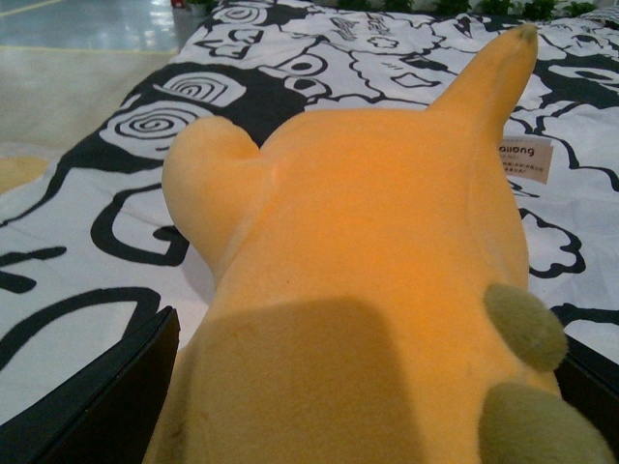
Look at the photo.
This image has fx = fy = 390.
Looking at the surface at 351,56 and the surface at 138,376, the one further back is the surface at 351,56.
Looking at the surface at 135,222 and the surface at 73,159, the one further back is the surface at 73,159.
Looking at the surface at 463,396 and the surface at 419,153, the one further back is the surface at 419,153.
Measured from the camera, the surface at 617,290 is 9.7 in away.
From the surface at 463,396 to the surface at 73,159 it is 13.7 in.
